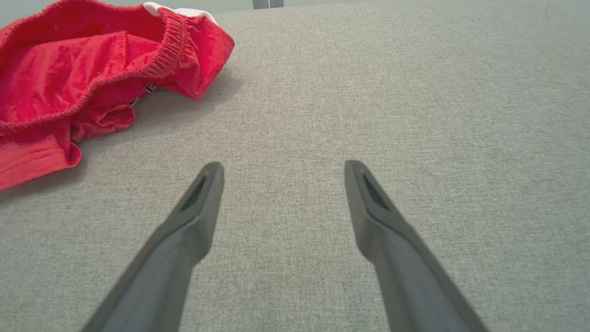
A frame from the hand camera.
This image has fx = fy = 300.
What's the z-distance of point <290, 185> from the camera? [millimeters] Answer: 222 millimeters
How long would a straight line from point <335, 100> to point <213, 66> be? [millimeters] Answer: 110 millimeters
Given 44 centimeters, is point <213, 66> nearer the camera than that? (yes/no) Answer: yes
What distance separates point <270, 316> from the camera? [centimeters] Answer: 18.0 centimeters
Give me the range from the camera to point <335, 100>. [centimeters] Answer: 27.4 centimeters
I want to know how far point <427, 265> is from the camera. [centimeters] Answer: 7.1 centimeters
